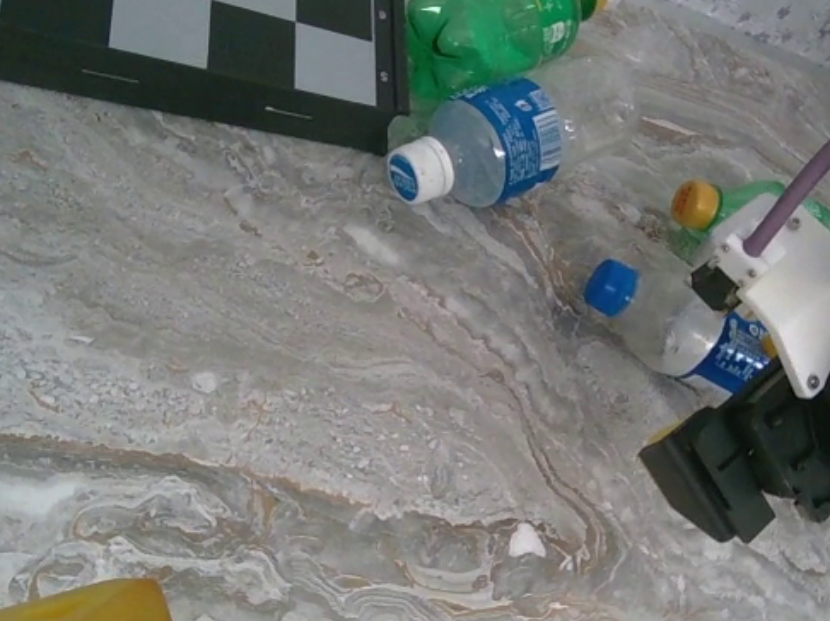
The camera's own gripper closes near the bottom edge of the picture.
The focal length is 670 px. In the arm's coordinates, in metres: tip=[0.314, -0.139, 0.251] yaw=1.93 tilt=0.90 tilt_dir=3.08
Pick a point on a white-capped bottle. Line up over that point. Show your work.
White-capped bottle: at (480, 144)
Spot straight below the gripper: (259, 611)
Error right in the image: about 0.077 m
Error up in the image: about 0.227 m
Image right, in the arm's axes = (cos(yaw), sin(yaw)) = (cos(1.93), sin(1.93)) = (-0.352, 0.936)
Image up, in the arm's axes = (-sin(yaw), cos(yaw)) = (-0.936, -0.352)
Move = error right * image right + error up * image up = 0.077 * (-0.352, 0.936) + 0.227 * (-0.936, -0.352) = (-0.240, -0.008) m
Target = tip + move = (0.314, -0.139) + (-0.240, -0.008) = (0.074, -0.147) m
Length of the move = sqrt((-0.240)^2 + (-0.008)^2) = 0.240 m
Lined up before the move (within 0.02 m)? 0.240 >= 0.02, so no
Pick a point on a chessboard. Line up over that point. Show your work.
Chessboard: at (161, 29)
Spot straight below the gripper: (259, 611)
Error right in the image: about -0.078 m
Error up in the image: about 0.248 m
Image right, in the arm's axes = (cos(yaw), sin(yaw)) = (cos(1.93), sin(1.93)) = (-0.352, 0.936)
Image up, in the arm's axes = (-sin(yaw), cos(yaw)) = (-0.936, -0.352)
Move = error right * image right + error up * image up = -0.078 * (-0.352, 0.936) + 0.248 * (-0.936, -0.352) = (-0.205, -0.160) m
Target = tip + move = (0.314, -0.139) + (-0.205, -0.160) = (0.109, -0.299) m
Length of the move = sqrt((-0.205)^2 + (-0.160)^2) = 0.260 m
Lined up before the move (within 0.02 m)? 0.260 >= 0.02, so no
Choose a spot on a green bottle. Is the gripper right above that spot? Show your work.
Green bottle: at (492, 24)
Spot straight below the gripper: (259, 611)
Error right in the image: about 0.082 m
Error up in the image: about 0.310 m
Image right, in the arm's axes = (cos(yaw), sin(yaw)) = (cos(1.93), sin(1.93)) = (-0.352, 0.936)
Image up, in the arm's axes = (-sin(yaw), cos(yaw)) = (-0.936, -0.352)
Move = error right * image right + error up * image up = 0.082 * (-0.352, 0.936) + 0.310 * (-0.936, -0.352) = (-0.319, -0.032) m
Target = tip + move = (0.314, -0.139) + (-0.319, -0.032) = (-0.005, -0.171) m
Length of the move = sqrt((-0.319)^2 + (-0.032)^2) = 0.321 m
Lined up (within 0.02 m)? 0.321 >= 0.02, so no
